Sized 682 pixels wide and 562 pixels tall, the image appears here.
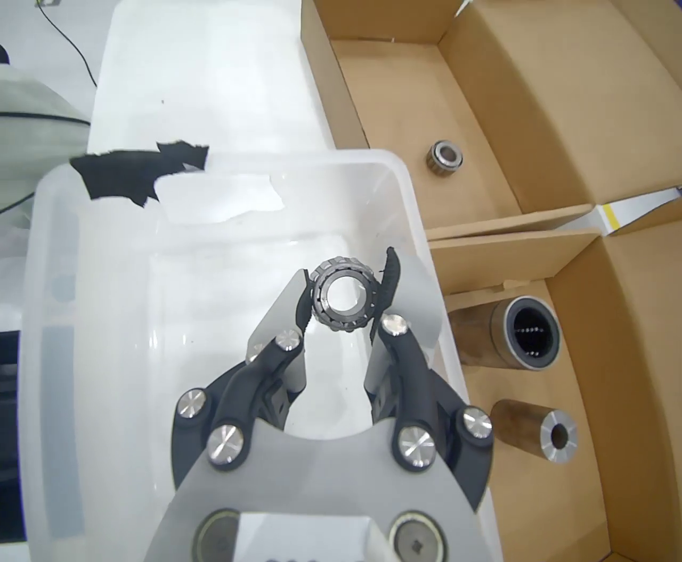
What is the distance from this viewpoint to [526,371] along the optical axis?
0.226m

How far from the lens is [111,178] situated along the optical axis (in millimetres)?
127

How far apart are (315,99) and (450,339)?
284 mm

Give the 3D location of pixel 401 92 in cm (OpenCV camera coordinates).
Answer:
(8.3, -21.7, 30.1)

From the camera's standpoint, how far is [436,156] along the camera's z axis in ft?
0.859

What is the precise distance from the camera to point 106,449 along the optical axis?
0.162m

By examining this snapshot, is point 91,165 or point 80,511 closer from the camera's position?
point 91,165

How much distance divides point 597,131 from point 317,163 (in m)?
0.307

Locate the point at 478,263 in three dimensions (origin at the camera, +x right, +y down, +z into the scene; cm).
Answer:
(11.6, -0.6, 20.1)

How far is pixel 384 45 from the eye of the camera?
0.320 m

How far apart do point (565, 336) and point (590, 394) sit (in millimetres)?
57

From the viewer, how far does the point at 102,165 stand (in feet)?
0.393

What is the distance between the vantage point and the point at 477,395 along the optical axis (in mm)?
214

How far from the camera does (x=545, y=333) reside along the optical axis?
0.553 feet

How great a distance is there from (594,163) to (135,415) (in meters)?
0.452

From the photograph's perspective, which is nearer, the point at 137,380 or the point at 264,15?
the point at 137,380

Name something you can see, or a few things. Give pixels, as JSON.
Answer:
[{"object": "clear bin", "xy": [407, 181]}]

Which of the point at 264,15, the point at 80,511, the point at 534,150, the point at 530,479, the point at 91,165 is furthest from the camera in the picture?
the point at 264,15
